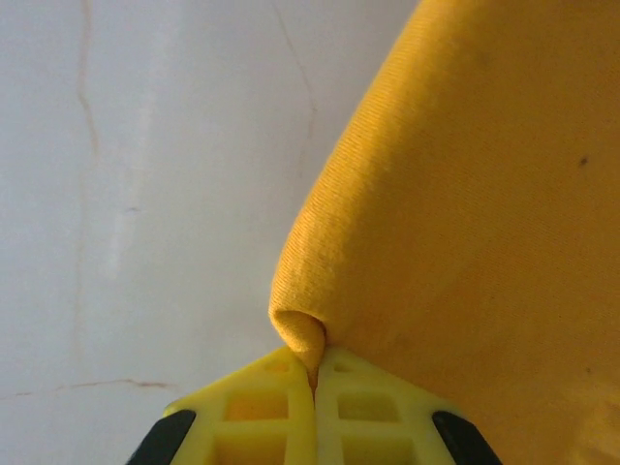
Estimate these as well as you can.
Query: How far is the point at 327,347 away from the point at 119,98 in inches?
Result: 3.5
Query: How far does the point at 30,67 lie from the point of view of this shot in inches?
Result: 4.2
Query: What's the camera-distance offset of the point at 119,98 beyond the point at 360,413 in inches?
Result: 1.5
